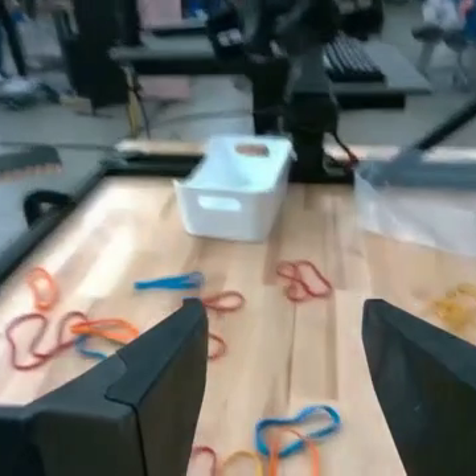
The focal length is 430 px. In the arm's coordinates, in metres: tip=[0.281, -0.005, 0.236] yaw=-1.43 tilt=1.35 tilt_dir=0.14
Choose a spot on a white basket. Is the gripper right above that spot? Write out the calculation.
White basket: pixel (232, 193)
Going straight down, the gripper lands: below the image
Error right in the image ≈ -0.034 m
Error up in the image ≈ 0.416 m
Image right, in the arm's axes = (cos(yaw), sin(yaw)) = (cos(-1.43), sin(-1.43)) = (0.140, -0.990)
Image up, in the arm's axes = (-sin(yaw), cos(yaw)) = (0.990, 0.140)
Move = error right · image right + error up · image up = -0.034 · (0.140, -0.990) + 0.416 · (0.990, 0.140) = (0.407, 0.092) m
New position = tip + move = (0.281, -0.005) + (0.407, 0.092) = (0.688, 0.087) m
Distance to move = √(0.407² + 0.092²) = 0.417 m
Lined up (within 0.02 m)? 0.417 ≥ 0.02, so no
